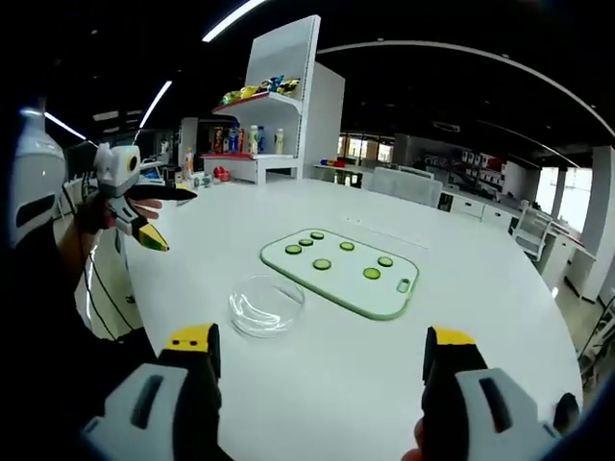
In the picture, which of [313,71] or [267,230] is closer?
[267,230]

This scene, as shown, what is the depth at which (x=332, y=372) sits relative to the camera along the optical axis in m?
0.179

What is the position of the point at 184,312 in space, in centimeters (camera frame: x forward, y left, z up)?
(22.2, 18.8, -11.4)

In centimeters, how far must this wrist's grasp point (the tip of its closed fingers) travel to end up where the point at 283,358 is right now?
11.8

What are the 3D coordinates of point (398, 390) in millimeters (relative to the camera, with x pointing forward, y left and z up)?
(153, -84, -169)

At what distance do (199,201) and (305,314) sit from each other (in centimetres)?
69.8

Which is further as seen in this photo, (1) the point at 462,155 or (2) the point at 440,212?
(1) the point at 462,155

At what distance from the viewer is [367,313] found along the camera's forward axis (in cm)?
26.5

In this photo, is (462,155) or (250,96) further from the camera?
(462,155)

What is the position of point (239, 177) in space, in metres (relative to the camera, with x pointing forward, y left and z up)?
(1.135, 0.481, 0.330)

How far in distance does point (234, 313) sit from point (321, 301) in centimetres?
12.7

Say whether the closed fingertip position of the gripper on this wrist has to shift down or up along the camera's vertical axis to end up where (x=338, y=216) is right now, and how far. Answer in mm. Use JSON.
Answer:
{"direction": "up", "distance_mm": 104}

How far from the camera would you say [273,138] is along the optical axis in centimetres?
129.1

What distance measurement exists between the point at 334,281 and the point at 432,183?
992mm

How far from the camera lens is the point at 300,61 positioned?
1045mm

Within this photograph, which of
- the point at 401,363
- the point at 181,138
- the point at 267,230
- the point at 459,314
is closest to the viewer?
the point at 401,363

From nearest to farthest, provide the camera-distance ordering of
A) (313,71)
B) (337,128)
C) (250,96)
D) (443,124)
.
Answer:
(250,96) < (313,71) < (337,128) < (443,124)

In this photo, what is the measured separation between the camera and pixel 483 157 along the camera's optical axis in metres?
3.822

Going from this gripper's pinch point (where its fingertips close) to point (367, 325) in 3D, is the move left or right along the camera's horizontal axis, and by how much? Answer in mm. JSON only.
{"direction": "right", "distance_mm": 54}

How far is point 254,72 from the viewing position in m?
1.273

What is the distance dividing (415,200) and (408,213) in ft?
1.200

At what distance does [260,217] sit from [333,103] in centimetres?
339.4

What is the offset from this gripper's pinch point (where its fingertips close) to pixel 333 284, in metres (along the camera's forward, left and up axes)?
(0.192, -0.013, -0.031)

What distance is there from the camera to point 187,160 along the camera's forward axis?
1.120 m

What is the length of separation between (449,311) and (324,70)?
3694 mm

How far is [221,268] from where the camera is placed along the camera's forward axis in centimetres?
33.4

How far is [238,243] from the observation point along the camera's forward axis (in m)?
0.431
